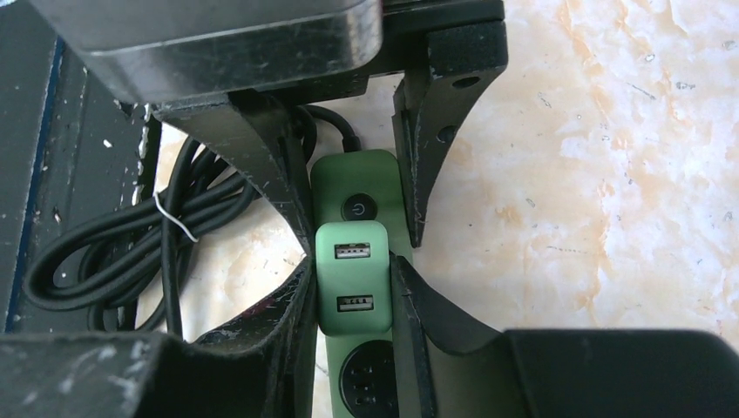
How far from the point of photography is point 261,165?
0.437ft

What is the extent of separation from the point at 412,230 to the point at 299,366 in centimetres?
10.8

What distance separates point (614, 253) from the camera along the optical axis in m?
0.206

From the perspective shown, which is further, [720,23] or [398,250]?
[720,23]

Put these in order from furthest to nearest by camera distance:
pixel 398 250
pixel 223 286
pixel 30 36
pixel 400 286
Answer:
pixel 30 36, pixel 223 286, pixel 398 250, pixel 400 286

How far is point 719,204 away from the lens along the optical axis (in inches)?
8.18

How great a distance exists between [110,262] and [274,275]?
0.318 feet

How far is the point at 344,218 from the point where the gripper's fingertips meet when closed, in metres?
0.040

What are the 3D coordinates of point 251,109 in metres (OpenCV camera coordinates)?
(-0.036, -0.031, 0.114)

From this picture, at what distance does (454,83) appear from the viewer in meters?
0.102

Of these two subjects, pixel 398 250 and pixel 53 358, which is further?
pixel 398 250

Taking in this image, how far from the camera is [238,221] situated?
217 mm

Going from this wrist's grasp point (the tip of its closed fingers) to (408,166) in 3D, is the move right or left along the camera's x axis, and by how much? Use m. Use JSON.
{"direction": "right", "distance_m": 0.020}

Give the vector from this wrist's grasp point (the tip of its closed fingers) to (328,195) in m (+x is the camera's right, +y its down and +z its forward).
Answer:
(-0.017, -0.028, 0.037)

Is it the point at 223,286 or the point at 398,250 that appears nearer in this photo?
the point at 398,250

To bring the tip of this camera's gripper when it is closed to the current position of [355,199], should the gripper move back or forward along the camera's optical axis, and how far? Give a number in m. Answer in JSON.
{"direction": "forward", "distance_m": 0.036}

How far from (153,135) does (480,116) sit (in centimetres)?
19.6

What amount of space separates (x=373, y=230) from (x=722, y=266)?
205 mm

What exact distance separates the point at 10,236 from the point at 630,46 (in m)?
0.381

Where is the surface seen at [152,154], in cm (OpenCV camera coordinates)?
(-13.1, -3.4, 22.5)

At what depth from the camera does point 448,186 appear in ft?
0.707

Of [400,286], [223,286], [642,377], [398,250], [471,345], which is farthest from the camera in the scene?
[223,286]

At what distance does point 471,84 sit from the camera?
0.344 feet

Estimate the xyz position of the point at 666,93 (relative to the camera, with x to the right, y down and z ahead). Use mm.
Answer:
(174, -69, 218)

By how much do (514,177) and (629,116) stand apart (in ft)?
0.255

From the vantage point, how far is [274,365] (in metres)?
0.061

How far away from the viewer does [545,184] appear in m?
0.213
